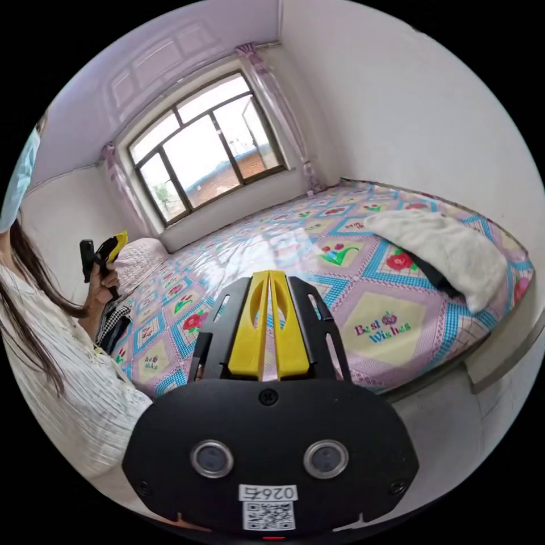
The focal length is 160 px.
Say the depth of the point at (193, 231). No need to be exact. 2.0 m
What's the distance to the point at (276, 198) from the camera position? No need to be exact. 2.0 m
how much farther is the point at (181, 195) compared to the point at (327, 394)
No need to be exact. 1.8 m
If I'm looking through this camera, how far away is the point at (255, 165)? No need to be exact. 1.8 m
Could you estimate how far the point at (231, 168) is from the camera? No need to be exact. 1.8 m
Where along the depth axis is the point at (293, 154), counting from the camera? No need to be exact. 1.7 m
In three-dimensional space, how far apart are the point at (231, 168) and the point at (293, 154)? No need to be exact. 0.8 m
